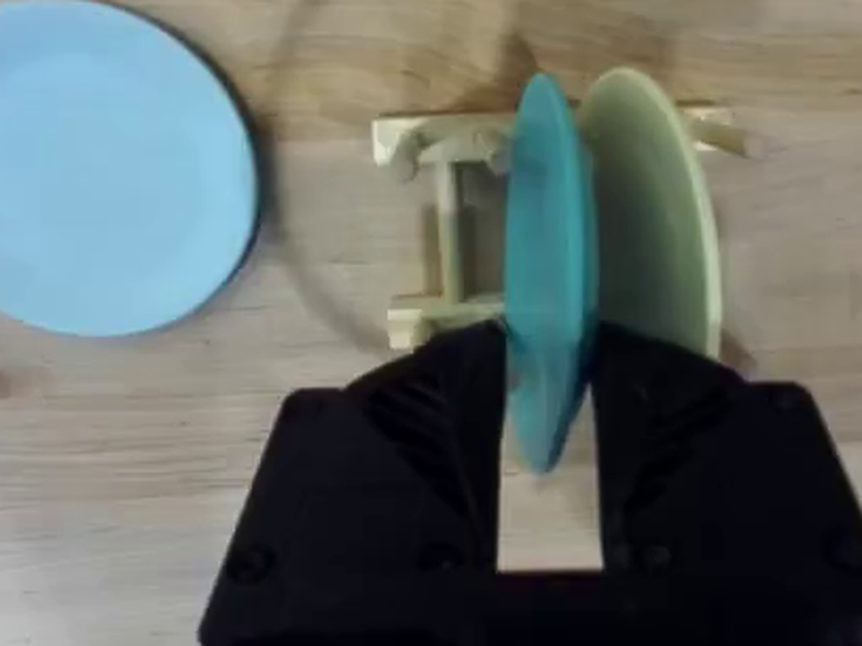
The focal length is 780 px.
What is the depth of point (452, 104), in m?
0.28
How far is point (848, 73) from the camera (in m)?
0.29
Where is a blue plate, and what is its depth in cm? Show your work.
Pixel: (77, 185)
Edges: (76, 1), (76, 333)
Size in pixels = 333 - 1 = 332 px
Real size ~ 11.4 cm
Distance = focal length * real size / size in pixels = 780 * 11.4 / 332 = 26.8 cm
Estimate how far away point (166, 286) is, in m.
0.28
